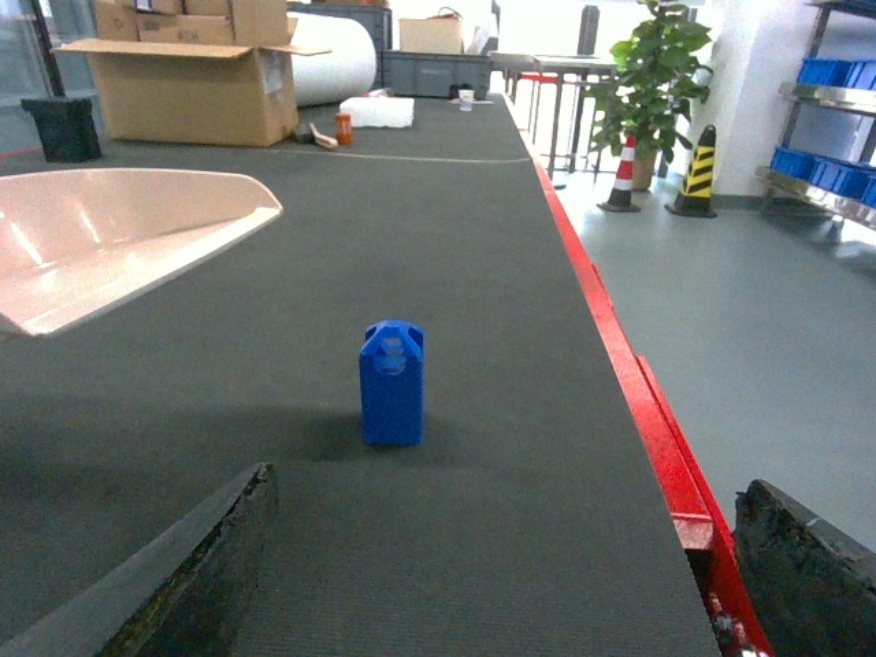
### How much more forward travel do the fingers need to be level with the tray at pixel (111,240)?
12.4 in from the fingertips.

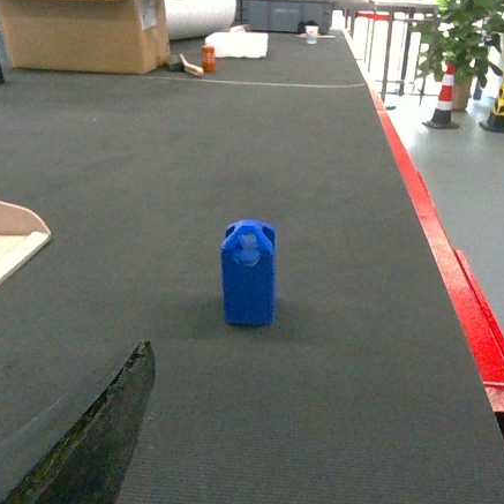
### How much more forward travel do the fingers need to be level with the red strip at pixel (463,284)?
13.1 in from the fingertips.

